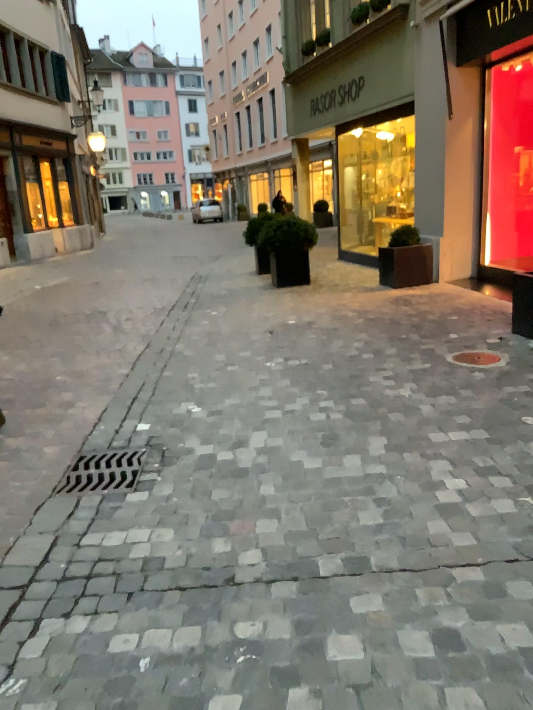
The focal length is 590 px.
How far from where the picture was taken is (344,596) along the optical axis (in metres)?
1.91

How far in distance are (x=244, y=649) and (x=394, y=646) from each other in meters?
0.43

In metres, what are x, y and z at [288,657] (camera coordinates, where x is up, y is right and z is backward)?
(-0.88, 0.07, -1.67)

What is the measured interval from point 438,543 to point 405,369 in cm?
217

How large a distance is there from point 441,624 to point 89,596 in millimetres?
1158

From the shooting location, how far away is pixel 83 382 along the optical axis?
4352mm

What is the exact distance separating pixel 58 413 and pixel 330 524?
2.17 metres

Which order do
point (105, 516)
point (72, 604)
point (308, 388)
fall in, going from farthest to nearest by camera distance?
point (308, 388)
point (105, 516)
point (72, 604)

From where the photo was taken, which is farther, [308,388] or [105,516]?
[308,388]

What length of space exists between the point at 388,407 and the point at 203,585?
182 cm

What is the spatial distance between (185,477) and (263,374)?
5.23 feet

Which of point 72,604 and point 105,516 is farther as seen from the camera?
point 105,516

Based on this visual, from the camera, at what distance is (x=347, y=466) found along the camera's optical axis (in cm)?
281

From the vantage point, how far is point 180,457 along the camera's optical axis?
3062 mm

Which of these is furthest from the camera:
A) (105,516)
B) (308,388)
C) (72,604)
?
(308,388)

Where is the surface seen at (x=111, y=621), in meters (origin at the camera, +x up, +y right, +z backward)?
(-0.88, -0.49, -1.89)

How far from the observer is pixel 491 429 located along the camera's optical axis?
3.06m

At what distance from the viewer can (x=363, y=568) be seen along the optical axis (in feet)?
6.69

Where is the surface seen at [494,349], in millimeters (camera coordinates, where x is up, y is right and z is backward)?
(-17, 1717, -4418)

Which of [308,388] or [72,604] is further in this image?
[308,388]

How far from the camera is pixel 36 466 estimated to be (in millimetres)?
3059

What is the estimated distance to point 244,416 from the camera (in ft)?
11.7

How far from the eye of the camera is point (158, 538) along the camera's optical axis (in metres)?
2.34
